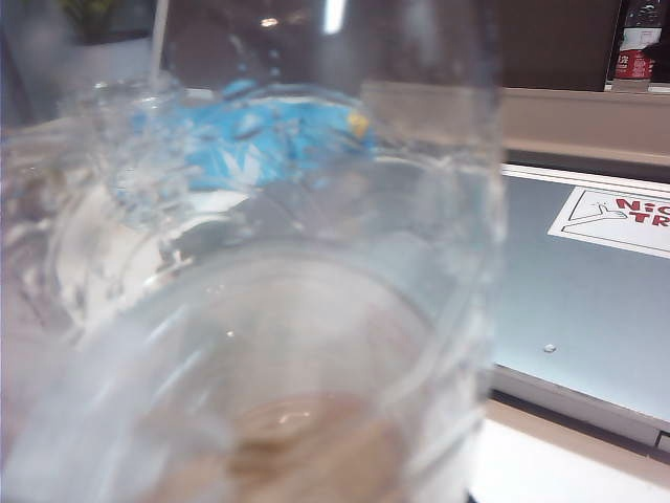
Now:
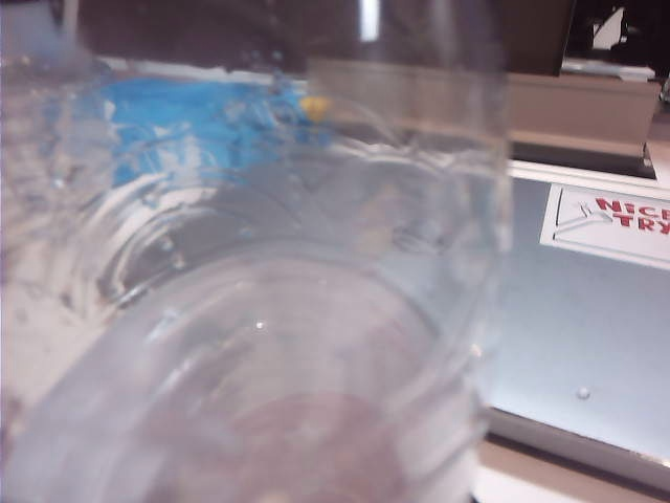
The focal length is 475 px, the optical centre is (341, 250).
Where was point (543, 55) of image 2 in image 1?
[589, 72]
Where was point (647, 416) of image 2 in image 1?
[610, 371]
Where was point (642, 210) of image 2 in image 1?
[661, 209]
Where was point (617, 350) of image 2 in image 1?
[596, 320]
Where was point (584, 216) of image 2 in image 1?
[600, 213]
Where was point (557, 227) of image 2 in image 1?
[569, 222]
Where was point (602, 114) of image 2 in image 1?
[645, 126]
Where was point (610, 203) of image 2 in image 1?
[630, 203]
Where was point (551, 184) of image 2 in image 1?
[574, 187]
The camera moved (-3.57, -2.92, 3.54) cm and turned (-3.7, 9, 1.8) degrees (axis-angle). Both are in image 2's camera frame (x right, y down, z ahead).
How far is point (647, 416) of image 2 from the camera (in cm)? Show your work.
In image 1: (610, 371)
Lens distortion: small
With the camera's turn undone = (610, 371) rotated by (3.7, -9, -1.8) degrees = (519, 325)
Parallax in x = 519 - 647 = -128 px
Pixels from centre = 519 - 341 = 178 px
Depth = (focal length * move right - pixels from centre * move ahead) / parallax = (475 * (-3.57) - 178 * 3.54) / (-128) = (-1695.75 - 630.12) / (-128) = -2325.87 / (-128) = 18.2 cm
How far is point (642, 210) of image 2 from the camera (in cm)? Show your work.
In image 1: (661, 209)
Lens distortion: small
With the camera's turn undone = (661, 209) rotated by (3.7, -9, -1.8) degrees = (562, 175)
Parallax in x = 562 - 642 = -80 px
Pixels from centre = 562 - 341 = 221 px
Depth = (focal length * move right - pixels from centre * move ahead) / parallax = (475 * (-3.57) - 221 * 3.54) / (-80) = (-1695.75 - 782.34) / (-80) = -2478.09 / (-80) = 31.0 cm
